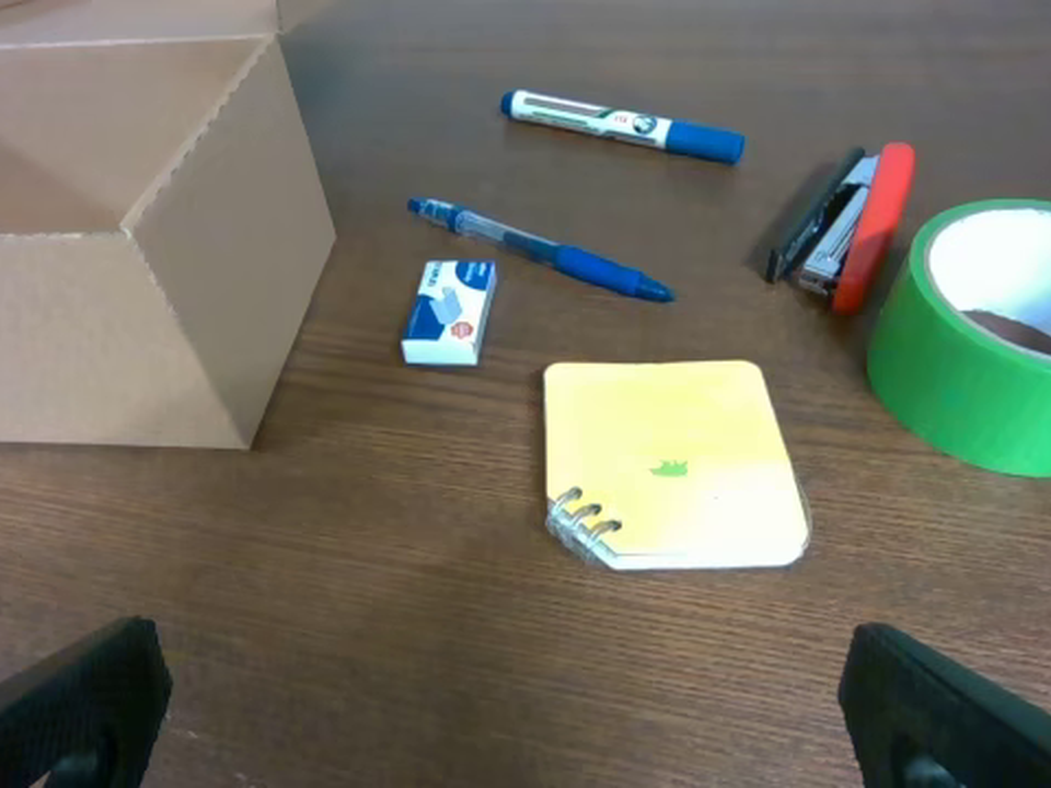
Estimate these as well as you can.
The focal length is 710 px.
For the yellow notepad, the width is 0.081 m.
The yellow notepad is at a depth of 0.245 m.
The physical width of the small white-blue eraser box comes out to 0.031 m.
Of the small white-blue eraser box and the blue marker at (631, 128), the shallower in depth is the small white-blue eraser box.
